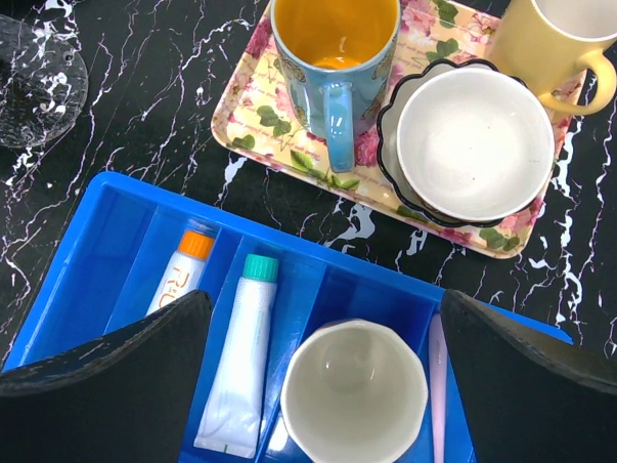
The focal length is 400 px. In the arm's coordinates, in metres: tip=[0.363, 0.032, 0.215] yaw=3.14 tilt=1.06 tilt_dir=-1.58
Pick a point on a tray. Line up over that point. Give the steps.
Tray: at (119, 243)
Where the gripper would land: (329, 317)
Offset right in the image ≈ -0.166 m
Offset up in the image ≈ 0.059 m
Image right, in the arm's axes = (cos(yaw), sin(yaw)) = (cos(3.14), sin(3.14)) = (-1.000, 0.002)
Image up, in the arm's axes = (-sin(yaw), cos(yaw)) = (-0.002, -1.000)
Move = offset right · image right + offset up · image up = -0.166 · (-1.000, 0.002) + 0.059 · (-0.002, -1.000) = (0.166, -0.059) m
New position = tip + move = (0.363, 0.032) + (0.166, -0.059) = (0.529, -0.027) m
Distance to move = √(0.166² + (-0.059)²) = 0.176 m
Already lined up (within 0.02 m)? 0.176 ≥ 0.02, so no
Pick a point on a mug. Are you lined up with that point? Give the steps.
Mug: at (546, 40)
Where the gripper would land: (329, 317)
Offset right in the image ≈ 0.157 m
Offset up in the image ≈ 0.189 m
Image right, in the arm's axes = (cos(yaw), sin(yaw)) = (cos(3.14), sin(3.14)) = (-1.000, 0.002)
Image up, in the arm's axes = (-sin(yaw), cos(yaw)) = (-0.002, -1.000)
Move = offset right · image right + offset up · image up = 0.157 · (-1.000, 0.002) + 0.189 · (-0.002, -1.000) = (-0.157, -0.189) m
New position = tip + move = (0.363, 0.032) + (-0.157, -0.189) = (0.206, -0.157) m
Distance to move = √((-0.157)² + (-0.189)²) = 0.246 m
Lined up (within 0.02 m)? 0.246 ≥ 0.02, so no
